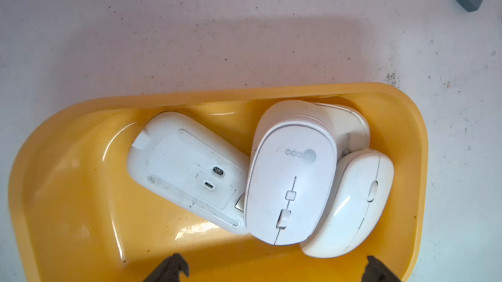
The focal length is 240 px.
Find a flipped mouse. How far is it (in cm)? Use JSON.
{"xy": [182, 167], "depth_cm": 16.4}
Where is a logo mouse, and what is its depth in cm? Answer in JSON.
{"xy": [288, 178], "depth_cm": 16.3}
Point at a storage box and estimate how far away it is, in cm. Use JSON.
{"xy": [68, 209], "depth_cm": 14.9}
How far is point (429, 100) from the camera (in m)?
0.240
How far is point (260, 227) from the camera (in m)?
0.173
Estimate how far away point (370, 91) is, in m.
0.150
